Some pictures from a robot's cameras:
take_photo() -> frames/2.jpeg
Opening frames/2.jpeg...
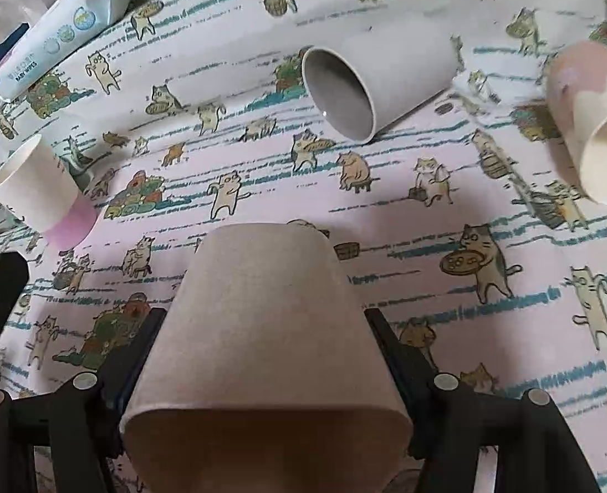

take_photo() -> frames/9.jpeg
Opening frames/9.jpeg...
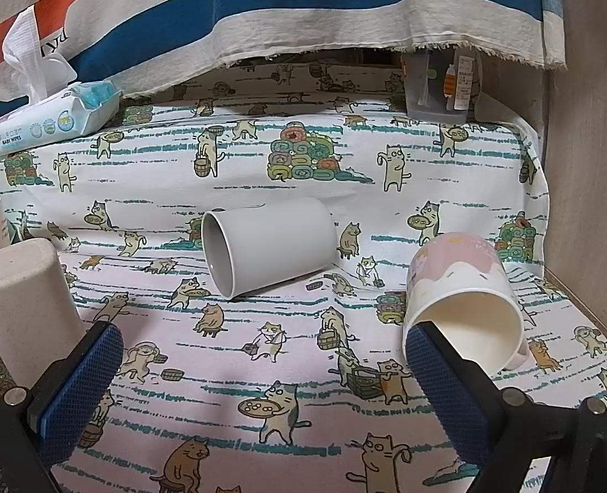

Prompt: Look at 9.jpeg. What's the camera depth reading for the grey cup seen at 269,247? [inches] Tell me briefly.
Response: The depth of the grey cup seen at 269,247 is 11.2 in.

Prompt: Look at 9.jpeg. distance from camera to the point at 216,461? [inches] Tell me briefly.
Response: In camera coordinates, the point at 216,461 has a depth of 6.2 in.

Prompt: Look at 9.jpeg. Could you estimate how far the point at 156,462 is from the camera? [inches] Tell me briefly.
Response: Along the camera's viewing axis, the point at 156,462 is 5.9 in out.

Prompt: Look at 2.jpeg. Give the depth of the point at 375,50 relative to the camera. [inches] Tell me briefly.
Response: The point at 375,50 has a depth from the camera of 8.0 in.

